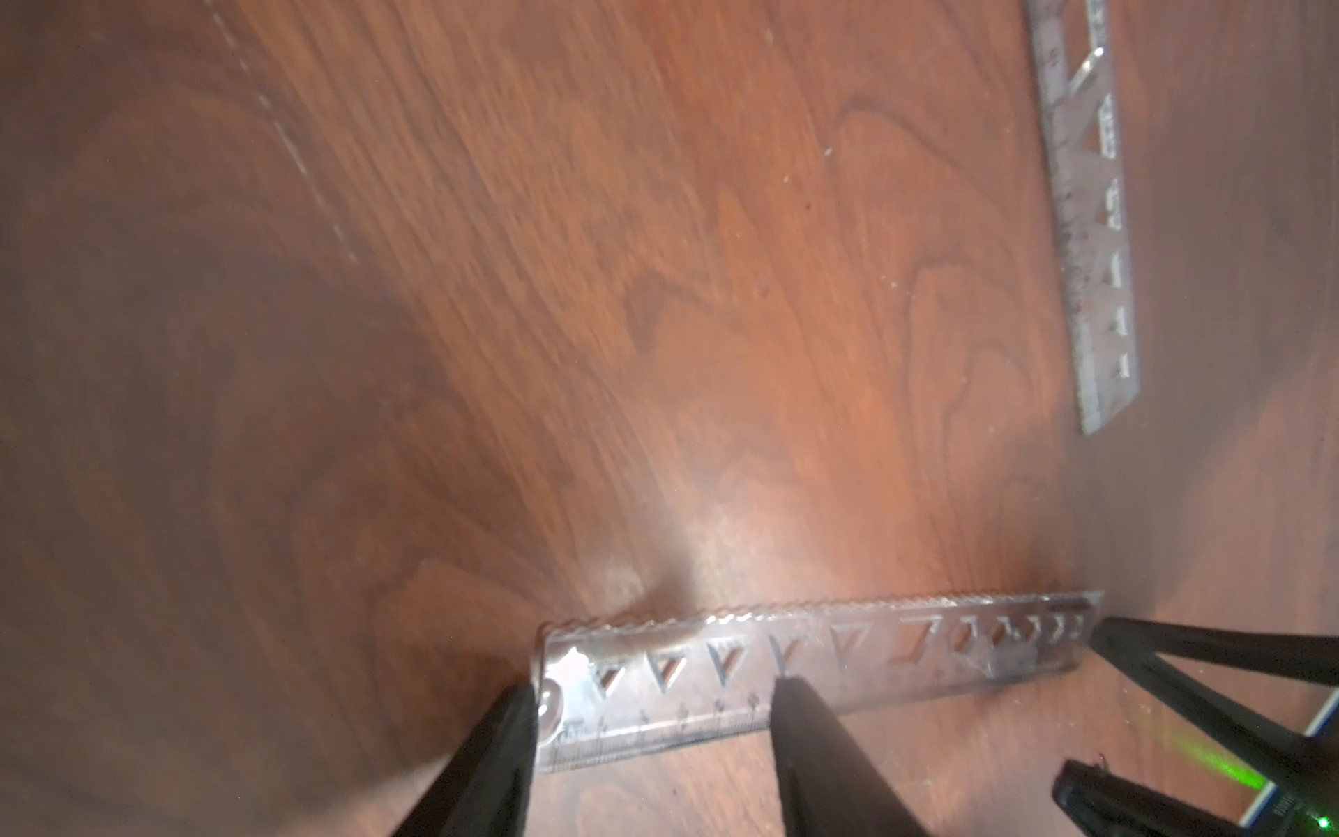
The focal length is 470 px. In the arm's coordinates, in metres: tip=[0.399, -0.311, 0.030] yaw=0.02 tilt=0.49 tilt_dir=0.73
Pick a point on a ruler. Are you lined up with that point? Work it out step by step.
Ruler: pixel (648, 687)
Spot straight below the gripper: (643, 655)
Error right in the image ≈ 0.001 m
Error up in the image ≈ -0.008 m
Image right, in the arm's axes = (cos(yaw), sin(yaw)) = (cos(0.02), sin(0.02)) = (1.000, 0.020)
Image up, in the arm's axes = (-sin(yaw), cos(yaw)) = (-0.020, 1.000)
Move = error right · image right + error up · image up = 0.001 · (1.000, 0.020) + (-0.008) · (-0.020, 1.000) = (0.001, -0.008) m
Target = tip + move = (0.399, -0.311) + (0.001, -0.008) = (0.400, -0.319) m
Length of the move = √(0.001² + (-0.008)²) = 0.008 m
Lined up (within 0.02 m)? 0.008 < 0.02, so yes
